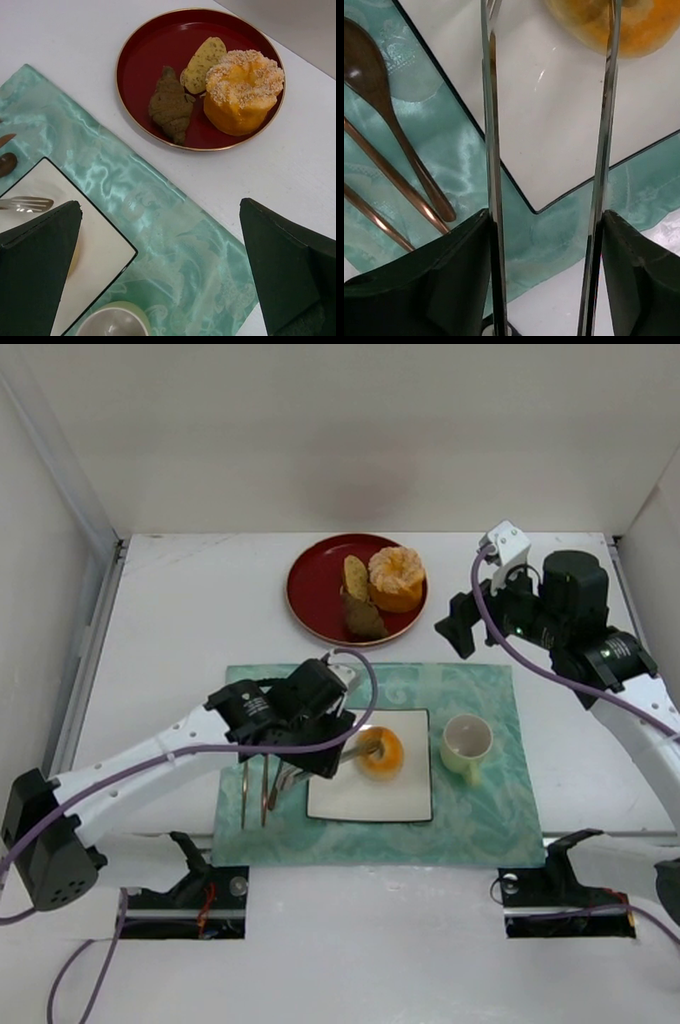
Q: How far should the hand move laterally to line up with the spoon at (353, 47)?
A: left by 11.9 cm
Q: How far must the end effector move forward until its tips are level with the spoon at (353, 47)?
A: 11.0 cm
